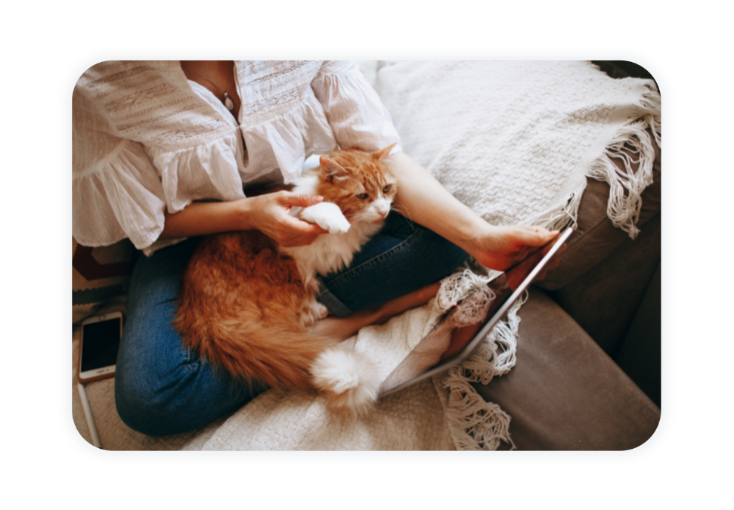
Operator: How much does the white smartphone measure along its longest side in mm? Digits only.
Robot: 135
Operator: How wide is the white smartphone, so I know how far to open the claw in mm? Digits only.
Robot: 71
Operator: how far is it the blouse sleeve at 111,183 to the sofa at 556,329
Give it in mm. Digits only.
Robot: 859
